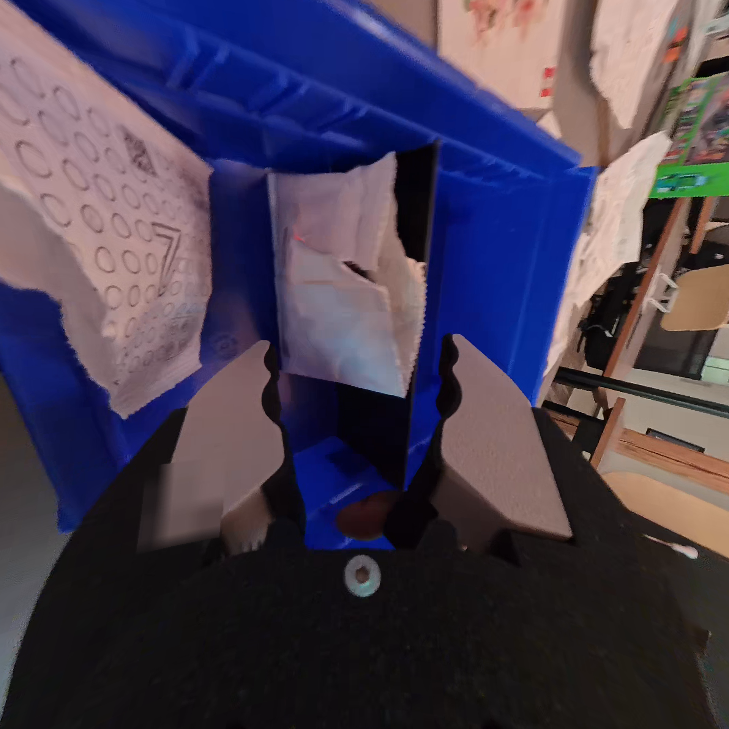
how far is the surface at x=617, y=403 from the surface at x=44, y=351 in real life
(Unit: cm) Answer in JSON. Answer: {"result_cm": 187.3}
From the camera's point of view, is the surface at x=167, y=245 more than 20cm away? Answer in JSON. Answer: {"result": false}
the depth at the surface at x=332, y=107 (cm)? Answer in JSON. Answer: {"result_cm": 10.0}
So how far is the surface at x=128, y=175 from the surface at x=167, y=245 (cm)? Answer in JSON. Answer: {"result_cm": 2.0}
Depth of the surface at x=619, y=459 from the viewer (cm)? Answer in JSON. Answer: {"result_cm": 453.5}
So is the surface at x=617, y=403 further from the camera than 310cm, would you say? Answer in JSON. Answer: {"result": false}
Measured from the camera, is the surface at x=18, y=551 farther than the surface at x=44, y=351? Answer in JSON. Answer: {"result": true}
Find the depth of the surface at x=128, y=175. (Unit: cm) Answer in JSON. Answer: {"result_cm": 8.7}
